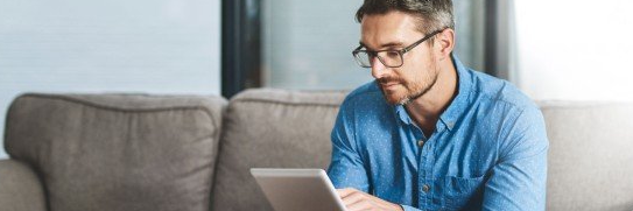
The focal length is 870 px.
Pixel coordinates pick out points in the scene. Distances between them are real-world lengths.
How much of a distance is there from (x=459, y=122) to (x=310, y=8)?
139 centimetres

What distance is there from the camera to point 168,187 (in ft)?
8.08

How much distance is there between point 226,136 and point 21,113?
0.66m

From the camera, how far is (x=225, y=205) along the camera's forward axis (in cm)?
244

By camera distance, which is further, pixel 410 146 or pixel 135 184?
pixel 135 184

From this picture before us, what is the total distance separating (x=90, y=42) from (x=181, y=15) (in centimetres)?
37

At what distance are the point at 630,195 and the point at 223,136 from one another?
3.66 feet

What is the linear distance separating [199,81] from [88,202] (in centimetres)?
81

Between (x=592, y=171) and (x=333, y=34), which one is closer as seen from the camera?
(x=592, y=171)

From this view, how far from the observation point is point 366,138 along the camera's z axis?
191cm

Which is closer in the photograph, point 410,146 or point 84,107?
point 410,146

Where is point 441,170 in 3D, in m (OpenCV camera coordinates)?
(0.26, 0.14, 1.81)

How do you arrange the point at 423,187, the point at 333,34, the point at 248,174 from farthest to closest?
the point at 333,34, the point at 248,174, the point at 423,187

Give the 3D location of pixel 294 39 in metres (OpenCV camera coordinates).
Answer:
(-0.08, -0.24, 3.13)

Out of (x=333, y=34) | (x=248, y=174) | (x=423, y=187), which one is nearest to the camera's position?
(x=423, y=187)

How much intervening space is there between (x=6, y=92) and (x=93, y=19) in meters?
0.47

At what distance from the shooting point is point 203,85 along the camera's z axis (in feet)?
10.4

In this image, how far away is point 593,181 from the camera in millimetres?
2114

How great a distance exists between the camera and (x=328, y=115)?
7.99 ft

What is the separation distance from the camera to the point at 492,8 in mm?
2918

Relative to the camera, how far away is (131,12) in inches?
126

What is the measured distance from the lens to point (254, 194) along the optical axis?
2.42 metres

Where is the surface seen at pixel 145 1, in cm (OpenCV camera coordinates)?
(-63, -38, 319)
